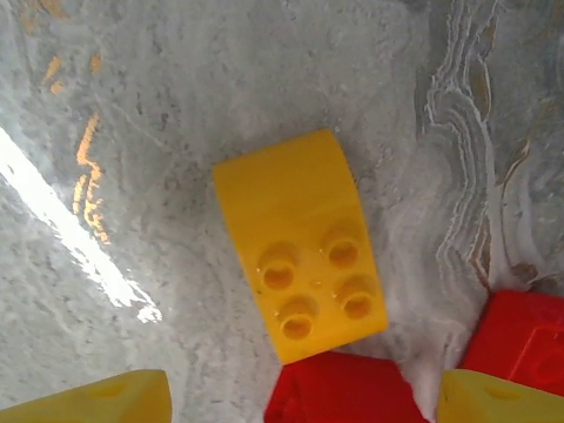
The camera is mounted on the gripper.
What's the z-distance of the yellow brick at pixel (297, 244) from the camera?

About 11.0 cm

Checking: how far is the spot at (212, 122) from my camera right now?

About 11.5 cm

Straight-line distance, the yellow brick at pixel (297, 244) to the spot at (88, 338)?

About 7.0 cm

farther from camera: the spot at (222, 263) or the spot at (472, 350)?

The spot at (472, 350)

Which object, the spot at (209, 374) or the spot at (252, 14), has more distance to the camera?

The spot at (209, 374)

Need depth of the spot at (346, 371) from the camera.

About 14.0 cm

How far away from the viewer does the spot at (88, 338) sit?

About 13.3 cm

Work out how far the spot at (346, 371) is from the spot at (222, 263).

About 5.1 cm

